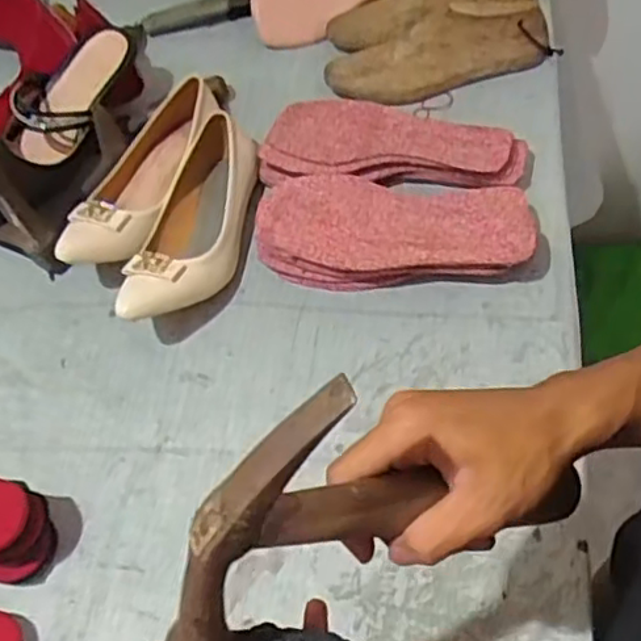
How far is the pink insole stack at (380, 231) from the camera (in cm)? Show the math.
Edge pixels: (254, 231), (540, 231)
Real span parallel to the image plane ≈ 27.1 cm
Span in the image = 540 - 254 = 286 px
Focal length ≈ 760 px
Depth = focal length * real span / span in the image = 760 * 27.1 / 286 = 72.0 cm
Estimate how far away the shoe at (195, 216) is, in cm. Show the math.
Edge pixels: (230, 115), (117, 317)
Real span parallel to the image plane ≈ 22.3 cm
Span in the image = sqrt((230 - 117)^2 + (317 - 115)^2) = 231 px
Depth = focal length * real span / span in the image = 760 * 22.3 / 231 = 73.4 cm
